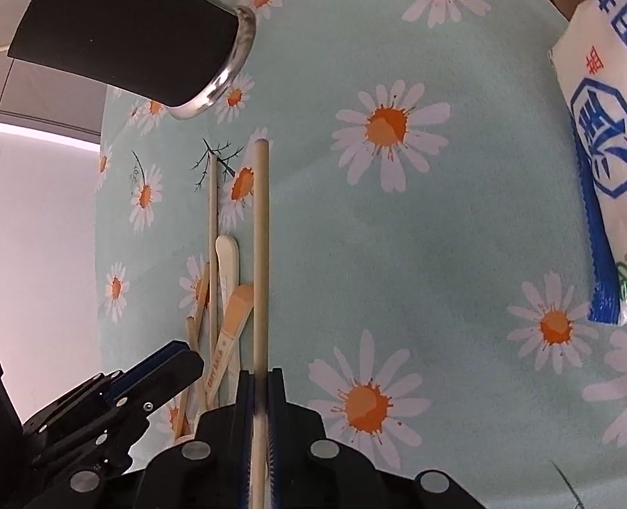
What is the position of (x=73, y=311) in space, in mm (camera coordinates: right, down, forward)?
(-981, 216, 1213)

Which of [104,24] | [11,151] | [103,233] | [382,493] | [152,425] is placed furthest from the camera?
[11,151]

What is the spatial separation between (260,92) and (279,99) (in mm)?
22

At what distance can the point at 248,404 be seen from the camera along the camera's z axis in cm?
9.5

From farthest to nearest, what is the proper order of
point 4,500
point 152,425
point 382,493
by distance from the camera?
point 152,425, point 4,500, point 382,493

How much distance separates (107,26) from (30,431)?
0.259 metres

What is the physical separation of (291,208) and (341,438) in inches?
4.81

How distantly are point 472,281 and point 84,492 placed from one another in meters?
0.144

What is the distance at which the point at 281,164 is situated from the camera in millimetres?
202

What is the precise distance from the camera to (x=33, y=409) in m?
0.938

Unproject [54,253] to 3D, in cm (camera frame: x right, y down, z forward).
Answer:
(-107.3, -3.3, 120.4)

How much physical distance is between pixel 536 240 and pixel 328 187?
104 millimetres

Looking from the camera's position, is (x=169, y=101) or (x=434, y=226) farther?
(x=169, y=101)

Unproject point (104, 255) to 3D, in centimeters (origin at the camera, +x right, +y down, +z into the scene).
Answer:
(-22.9, -0.3, 34.5)

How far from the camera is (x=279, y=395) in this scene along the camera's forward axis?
99mm

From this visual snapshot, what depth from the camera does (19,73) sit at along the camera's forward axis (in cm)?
89.1

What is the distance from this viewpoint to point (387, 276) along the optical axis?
0.156 m

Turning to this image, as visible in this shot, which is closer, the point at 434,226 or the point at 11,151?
the point at 434,226

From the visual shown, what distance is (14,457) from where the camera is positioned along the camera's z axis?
110mm

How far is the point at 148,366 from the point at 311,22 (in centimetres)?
24.2

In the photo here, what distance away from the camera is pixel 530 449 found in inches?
4.14

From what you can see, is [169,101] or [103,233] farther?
[103,233]

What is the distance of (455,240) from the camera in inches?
5.50
